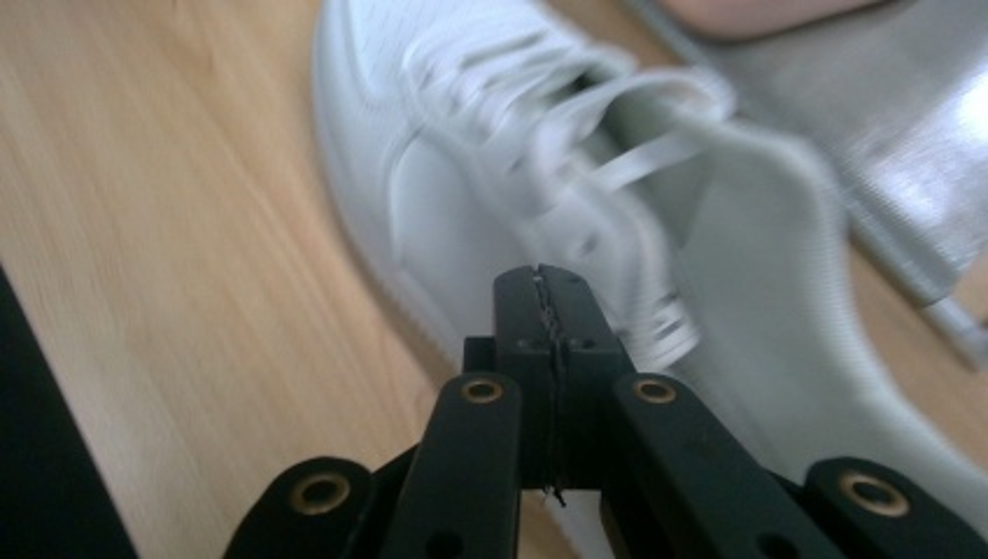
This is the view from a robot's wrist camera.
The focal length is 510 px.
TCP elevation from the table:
8.4 cm
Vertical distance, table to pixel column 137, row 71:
0.0 cm
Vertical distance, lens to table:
18.9 cm
